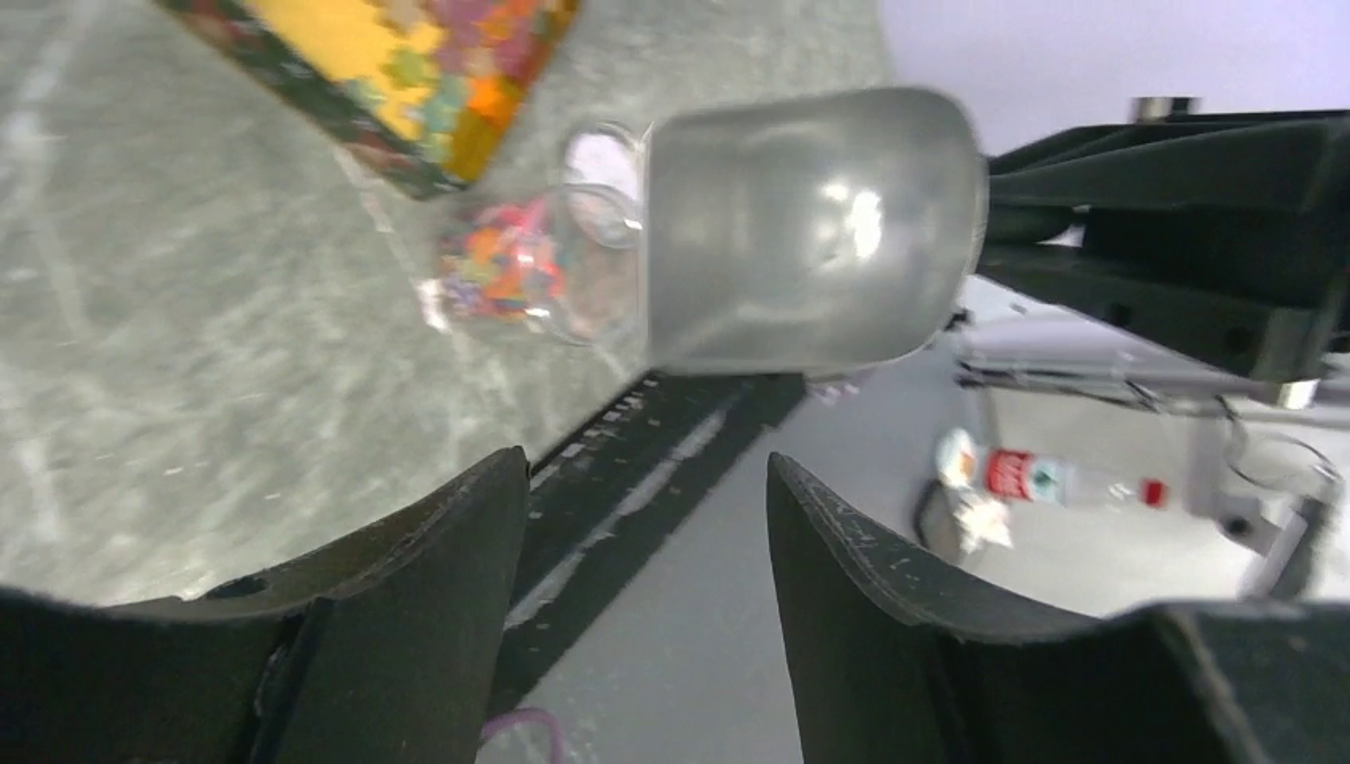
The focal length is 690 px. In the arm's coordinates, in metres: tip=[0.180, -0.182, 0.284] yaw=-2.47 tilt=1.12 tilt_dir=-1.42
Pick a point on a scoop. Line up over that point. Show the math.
Scoop: at (812, 223)
Where the gripper would land: (272, 419)
Error right in the picture ≈ 0.056 m
Error up in the picture ≈ 0.062 m
Picture right, in the arm's axes = (cos(yaw), sin(yaw)) = (cos(-2.47), sin(-2.47)) = (-0.783, -0.622)
Picture up, in the arm's axes = (-sin(yaw), cos(yaw)) = (0.622, -0.783)
Move = error right × picture right + error up × picture up = 0.056 × (-0.783, -0.622) + 0.062 × (0.622, -0.783) = (-0.005, -0.083) m
New position = tip + move = (0.180, -0.182) + (-0.005, -0.083) = (0.175, -0.265) m
Length of the move = √((-0.005)² + (-0.083)²) = 0.083 m
Lined up before moving (within 0.02 m)? 0.083 ≥ 0.02, so no
